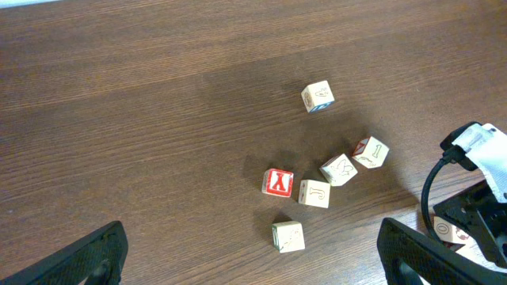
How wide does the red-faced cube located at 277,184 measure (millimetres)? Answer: 35 mm
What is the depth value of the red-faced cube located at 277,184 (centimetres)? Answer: 31.1 cm
